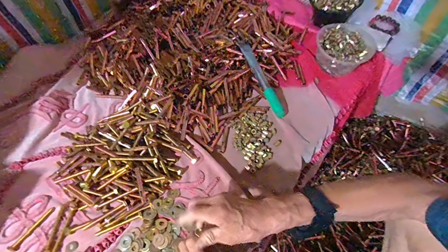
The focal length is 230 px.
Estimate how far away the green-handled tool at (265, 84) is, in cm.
64.2
